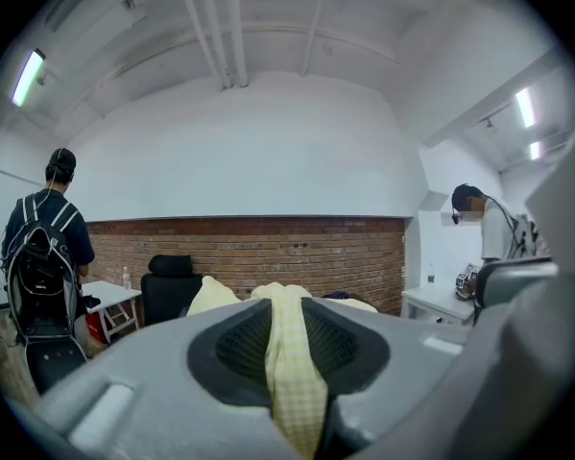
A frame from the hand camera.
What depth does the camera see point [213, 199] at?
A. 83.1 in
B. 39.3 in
B. 39.3 in

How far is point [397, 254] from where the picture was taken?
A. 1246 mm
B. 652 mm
A. 1246 mm

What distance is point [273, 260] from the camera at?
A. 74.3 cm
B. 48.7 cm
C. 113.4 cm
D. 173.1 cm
C. 113.4 cm

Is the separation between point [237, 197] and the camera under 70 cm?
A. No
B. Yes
A. No

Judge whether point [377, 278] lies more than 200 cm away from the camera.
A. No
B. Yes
A. No

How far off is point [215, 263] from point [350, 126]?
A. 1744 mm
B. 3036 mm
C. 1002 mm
A. 1744 mm

